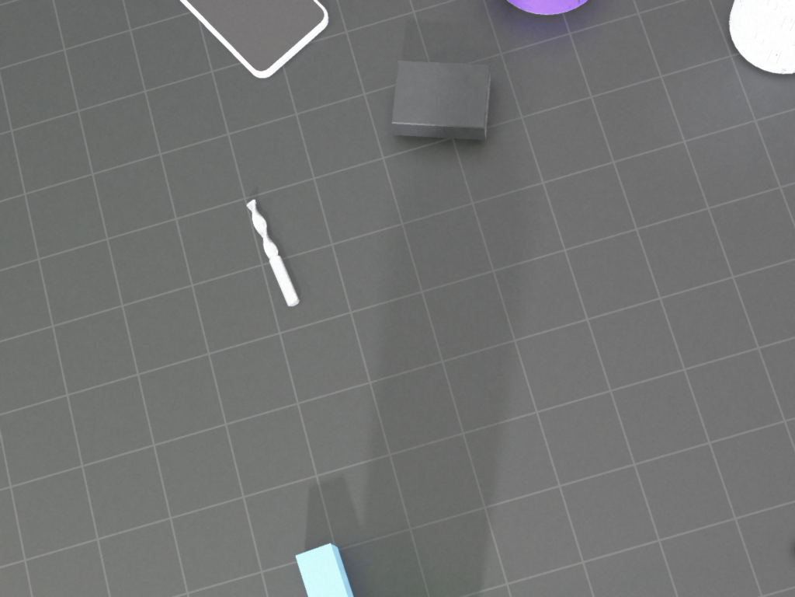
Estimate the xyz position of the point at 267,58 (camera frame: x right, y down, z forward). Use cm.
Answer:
(-9.3, -17.2, 96.6)

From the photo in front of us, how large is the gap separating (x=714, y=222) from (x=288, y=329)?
29.9cm

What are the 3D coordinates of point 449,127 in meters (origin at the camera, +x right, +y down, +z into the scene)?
(0.035, -0.117, 0.925)

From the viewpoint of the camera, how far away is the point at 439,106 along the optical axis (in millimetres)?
928

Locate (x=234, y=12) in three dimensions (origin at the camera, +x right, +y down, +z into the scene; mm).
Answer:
(-118, -207, 977)

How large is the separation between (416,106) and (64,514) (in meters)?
0.365

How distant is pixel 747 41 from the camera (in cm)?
91.6

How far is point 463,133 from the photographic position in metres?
0.934

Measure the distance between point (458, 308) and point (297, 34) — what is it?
0.233 metres

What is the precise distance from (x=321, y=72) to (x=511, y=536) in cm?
35.4

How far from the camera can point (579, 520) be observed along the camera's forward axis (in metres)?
0.872

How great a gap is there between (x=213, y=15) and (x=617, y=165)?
31.1 cm

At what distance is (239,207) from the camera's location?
3.110 ft

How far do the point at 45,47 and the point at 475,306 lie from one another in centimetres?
37.4

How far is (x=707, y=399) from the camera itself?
2.900ft

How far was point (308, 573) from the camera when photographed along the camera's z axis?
2.779ft

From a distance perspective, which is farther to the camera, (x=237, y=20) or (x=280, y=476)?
(x=237, y=20)

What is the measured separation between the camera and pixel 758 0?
2.829 ft

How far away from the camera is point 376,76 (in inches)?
37.92

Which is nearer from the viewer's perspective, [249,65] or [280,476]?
[280,476]
